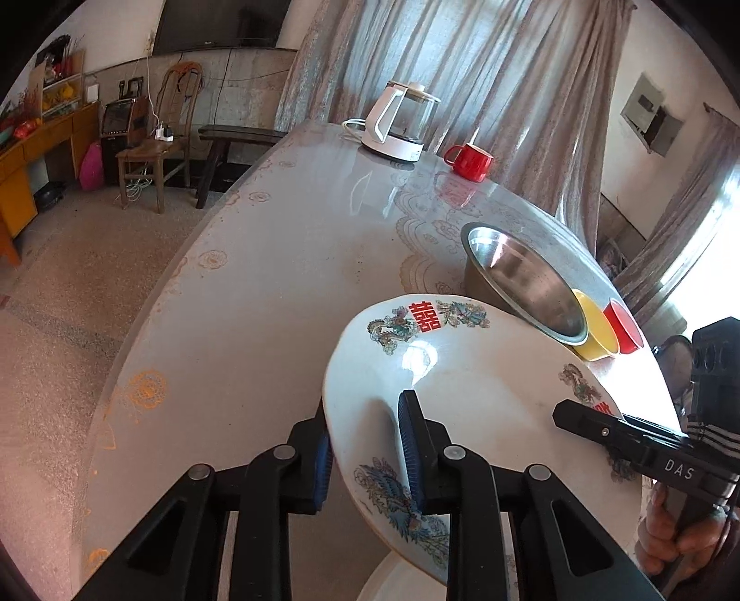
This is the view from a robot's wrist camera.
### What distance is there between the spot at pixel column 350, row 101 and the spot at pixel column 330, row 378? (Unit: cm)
184 cm

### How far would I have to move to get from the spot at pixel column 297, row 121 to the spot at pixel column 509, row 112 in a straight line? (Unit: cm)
135 cm

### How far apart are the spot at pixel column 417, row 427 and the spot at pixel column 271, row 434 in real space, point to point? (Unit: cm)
9 cm

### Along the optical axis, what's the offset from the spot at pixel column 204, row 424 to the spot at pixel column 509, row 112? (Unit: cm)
112 cm

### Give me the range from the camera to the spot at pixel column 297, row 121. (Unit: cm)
141 cm

